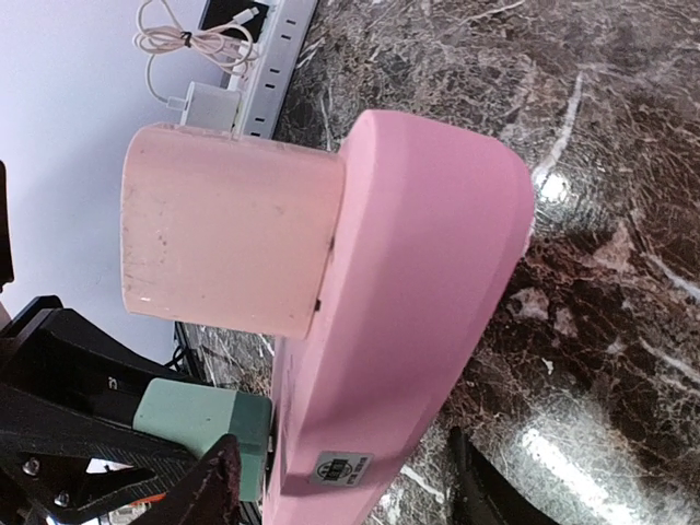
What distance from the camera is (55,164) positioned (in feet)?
1.40

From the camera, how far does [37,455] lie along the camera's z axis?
0.09m

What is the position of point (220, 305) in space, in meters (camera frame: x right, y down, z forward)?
(-0.024, 0.009, 0.074)

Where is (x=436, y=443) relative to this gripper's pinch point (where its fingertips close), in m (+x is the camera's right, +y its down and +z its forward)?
(0.043, 0.028, 0.056)

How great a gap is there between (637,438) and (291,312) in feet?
0.36

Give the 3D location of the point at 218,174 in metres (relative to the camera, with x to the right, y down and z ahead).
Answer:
(-0.022, -0.016, 0.065)

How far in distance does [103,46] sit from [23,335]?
0.48 meters

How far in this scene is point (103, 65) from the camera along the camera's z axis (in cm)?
40.2

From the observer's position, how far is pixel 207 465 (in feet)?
0.23

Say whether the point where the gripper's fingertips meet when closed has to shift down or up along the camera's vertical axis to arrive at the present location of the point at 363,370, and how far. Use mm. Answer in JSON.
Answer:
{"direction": "up", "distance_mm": 32}

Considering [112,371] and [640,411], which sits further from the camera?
[112,371]

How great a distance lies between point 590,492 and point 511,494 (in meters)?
0.07

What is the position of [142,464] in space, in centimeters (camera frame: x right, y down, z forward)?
(-6.2, 6.4, 9.6)

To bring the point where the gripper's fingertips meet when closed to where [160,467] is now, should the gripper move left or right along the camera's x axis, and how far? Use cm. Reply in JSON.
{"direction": "left", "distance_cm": 5.7}

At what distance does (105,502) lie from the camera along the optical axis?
10.2cm

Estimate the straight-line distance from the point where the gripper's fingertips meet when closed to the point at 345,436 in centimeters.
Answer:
2.4

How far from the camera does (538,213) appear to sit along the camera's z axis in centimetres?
11.7

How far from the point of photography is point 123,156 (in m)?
0.48

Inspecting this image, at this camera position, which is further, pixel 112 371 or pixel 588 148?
pixel 112 371

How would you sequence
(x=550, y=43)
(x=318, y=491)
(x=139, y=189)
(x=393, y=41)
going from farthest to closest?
(x=393, y=41), (x=550, y=43), (x=318, y=491), (x=139, y=189)

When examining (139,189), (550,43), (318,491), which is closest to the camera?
(139,189)

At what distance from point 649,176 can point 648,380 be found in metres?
0.06

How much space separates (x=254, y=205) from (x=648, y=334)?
113 mm

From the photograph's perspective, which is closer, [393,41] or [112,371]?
[112,371]

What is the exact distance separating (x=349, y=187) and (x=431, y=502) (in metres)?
0.08

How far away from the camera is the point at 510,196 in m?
0.06

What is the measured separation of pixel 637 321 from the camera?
0.09 meters
